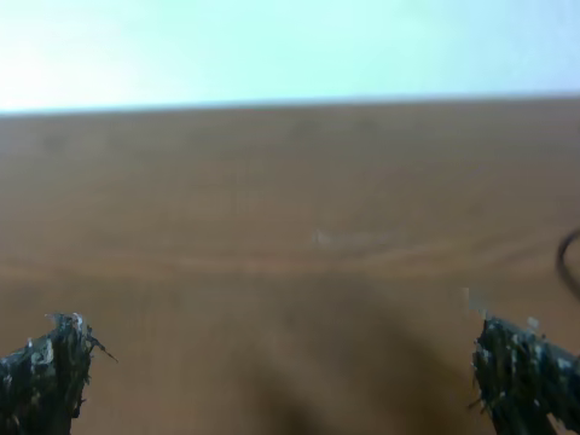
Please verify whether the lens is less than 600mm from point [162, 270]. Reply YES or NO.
YES
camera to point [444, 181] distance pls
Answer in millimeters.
Somewhere near 410mm.
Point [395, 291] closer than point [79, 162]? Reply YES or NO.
YES
